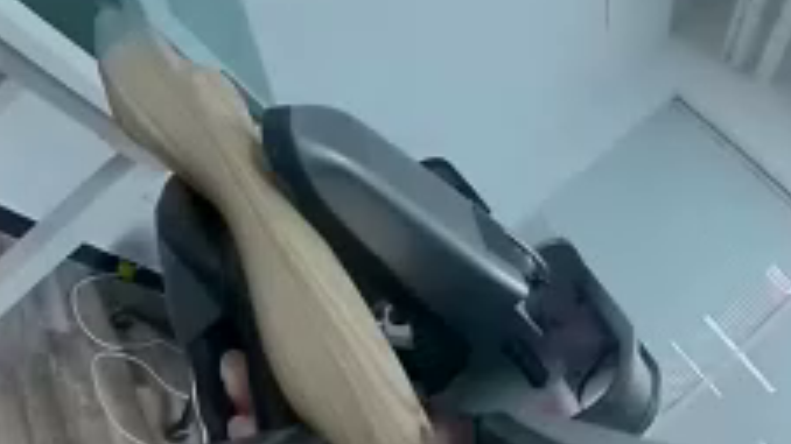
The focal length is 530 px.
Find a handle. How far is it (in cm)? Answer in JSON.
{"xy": [323, 330], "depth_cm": 10.4}
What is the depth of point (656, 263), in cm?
240.7
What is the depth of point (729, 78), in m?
2.568
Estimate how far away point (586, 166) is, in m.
2.732
